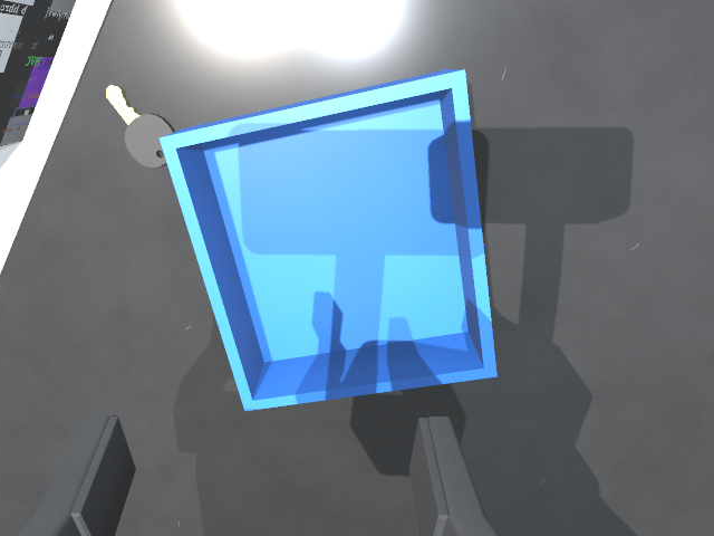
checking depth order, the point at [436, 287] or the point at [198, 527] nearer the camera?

point at [436, 287]

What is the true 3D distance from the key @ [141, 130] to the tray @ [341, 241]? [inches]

4.6

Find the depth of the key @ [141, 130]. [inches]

9.9

